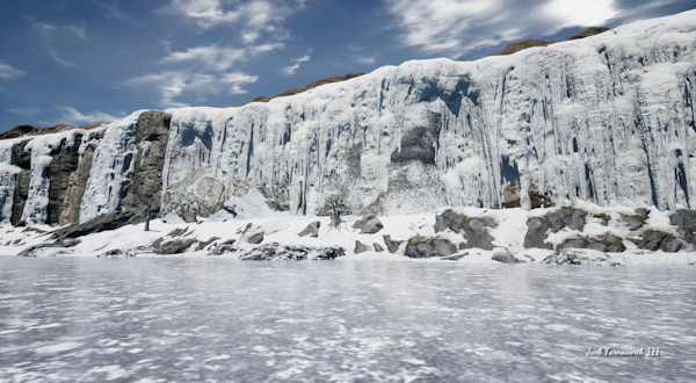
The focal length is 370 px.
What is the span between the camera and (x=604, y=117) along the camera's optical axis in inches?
942

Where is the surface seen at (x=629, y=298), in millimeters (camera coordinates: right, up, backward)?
(5816, -2218, -7691)

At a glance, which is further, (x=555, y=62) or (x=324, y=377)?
(x=555, y=62)

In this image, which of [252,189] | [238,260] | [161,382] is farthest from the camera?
[252,189]

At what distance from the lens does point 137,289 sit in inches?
375

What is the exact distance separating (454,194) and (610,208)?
33.8 feet

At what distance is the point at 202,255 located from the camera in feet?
85.0

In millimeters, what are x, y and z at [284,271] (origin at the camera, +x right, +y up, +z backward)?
(-2558, -3216, -15055)

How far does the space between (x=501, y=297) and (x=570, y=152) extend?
20.6 meters

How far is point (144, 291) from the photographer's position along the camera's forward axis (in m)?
9.11

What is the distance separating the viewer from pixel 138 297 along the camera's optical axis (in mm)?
8211

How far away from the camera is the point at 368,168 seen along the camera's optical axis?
3238cm

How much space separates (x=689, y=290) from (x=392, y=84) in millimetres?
27359

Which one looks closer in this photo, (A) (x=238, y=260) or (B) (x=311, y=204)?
(A) (x=238, y=260)

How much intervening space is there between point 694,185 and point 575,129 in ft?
22.5

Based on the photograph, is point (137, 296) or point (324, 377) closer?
point (324, 377)

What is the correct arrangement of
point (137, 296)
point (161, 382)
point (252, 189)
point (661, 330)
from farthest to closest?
point (252, 189)
point (137, 296)
point (661, 330)
point (161, 382)

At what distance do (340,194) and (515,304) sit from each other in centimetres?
2582

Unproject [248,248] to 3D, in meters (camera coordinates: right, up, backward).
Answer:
(-6.67, -3.86, -25.03)

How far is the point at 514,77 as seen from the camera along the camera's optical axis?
2855 centimetres

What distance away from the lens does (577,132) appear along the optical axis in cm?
2450

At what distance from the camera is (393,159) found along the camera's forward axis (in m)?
31.6

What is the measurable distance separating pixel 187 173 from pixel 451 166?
27.2 metres
